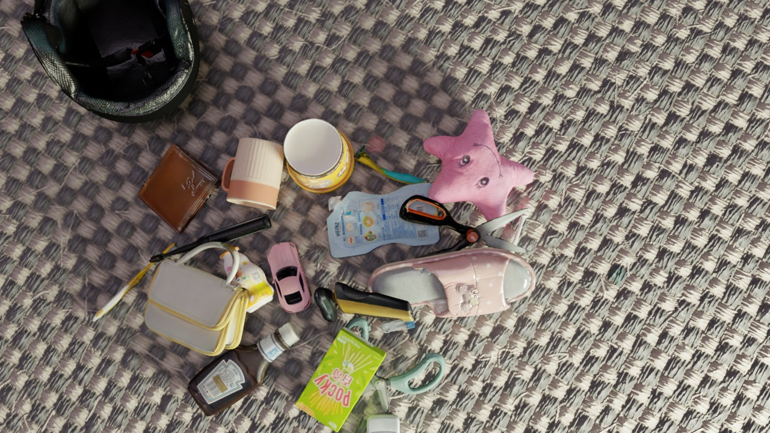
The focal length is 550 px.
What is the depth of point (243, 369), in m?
0.901
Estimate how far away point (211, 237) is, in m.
0.931
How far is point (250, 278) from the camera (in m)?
0.894
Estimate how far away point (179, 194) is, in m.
0.934
